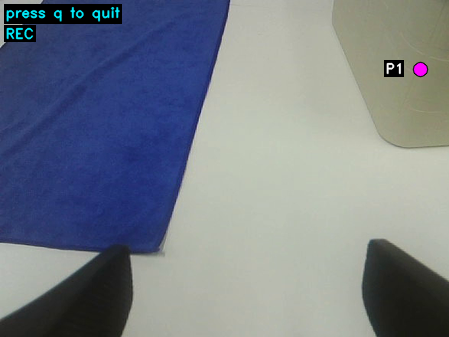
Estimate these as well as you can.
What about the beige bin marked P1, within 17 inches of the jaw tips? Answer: yes
